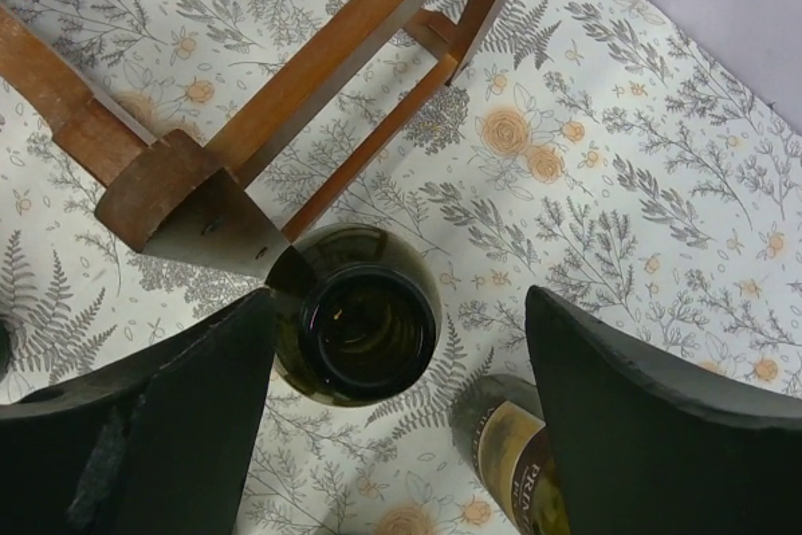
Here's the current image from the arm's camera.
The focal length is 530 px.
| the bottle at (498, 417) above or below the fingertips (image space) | below |
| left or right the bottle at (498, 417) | right |
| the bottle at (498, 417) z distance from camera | 30.1 centimeters |
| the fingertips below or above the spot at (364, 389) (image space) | above |
